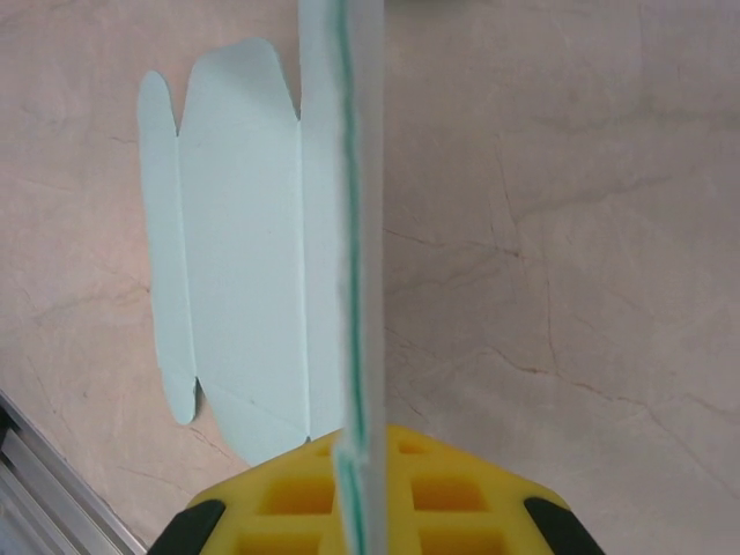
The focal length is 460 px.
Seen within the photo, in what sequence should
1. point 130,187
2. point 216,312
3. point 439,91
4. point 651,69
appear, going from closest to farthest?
point 651,69
point 439,91
point 216,312
point 130,187

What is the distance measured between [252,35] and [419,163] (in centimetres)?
13.8

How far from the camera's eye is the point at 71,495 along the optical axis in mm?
329

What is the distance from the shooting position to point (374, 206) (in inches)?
9.40

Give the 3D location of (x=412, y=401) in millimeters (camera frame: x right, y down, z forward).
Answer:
(24, 62, 230)

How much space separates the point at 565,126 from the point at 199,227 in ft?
0.681

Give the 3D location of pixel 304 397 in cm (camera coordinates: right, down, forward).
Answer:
(-3.1, 6.1, 23.6)

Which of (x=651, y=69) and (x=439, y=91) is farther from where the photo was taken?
(x=439, y=91)

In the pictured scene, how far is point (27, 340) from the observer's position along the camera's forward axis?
35.5 cm

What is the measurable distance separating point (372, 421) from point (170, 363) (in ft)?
0.480

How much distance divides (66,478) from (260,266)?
0.240m

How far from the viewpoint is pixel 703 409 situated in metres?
0.182

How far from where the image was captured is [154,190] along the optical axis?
0.301 m

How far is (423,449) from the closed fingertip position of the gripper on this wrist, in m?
0.017

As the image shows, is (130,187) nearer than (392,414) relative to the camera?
No

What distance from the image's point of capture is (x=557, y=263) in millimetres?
205

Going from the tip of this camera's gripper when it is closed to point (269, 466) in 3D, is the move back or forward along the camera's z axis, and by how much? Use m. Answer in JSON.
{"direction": "back", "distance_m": 0.020}

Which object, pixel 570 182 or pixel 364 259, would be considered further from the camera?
pixel 364 259

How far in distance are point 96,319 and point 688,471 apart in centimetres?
35.7

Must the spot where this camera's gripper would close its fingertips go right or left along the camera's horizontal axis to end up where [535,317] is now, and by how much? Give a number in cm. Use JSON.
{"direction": "right", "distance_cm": 7.7}

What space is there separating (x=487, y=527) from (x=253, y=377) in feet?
0.705

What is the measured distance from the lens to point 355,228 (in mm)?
231

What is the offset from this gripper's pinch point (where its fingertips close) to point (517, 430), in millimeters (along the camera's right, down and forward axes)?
(69, 35, 117)

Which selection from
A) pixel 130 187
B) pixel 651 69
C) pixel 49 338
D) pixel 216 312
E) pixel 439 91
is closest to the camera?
pixel 651 69

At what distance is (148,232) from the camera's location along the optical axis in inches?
11.95

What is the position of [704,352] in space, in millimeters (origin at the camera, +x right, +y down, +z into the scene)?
(138, 30, 182)

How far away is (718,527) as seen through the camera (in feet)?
0.589
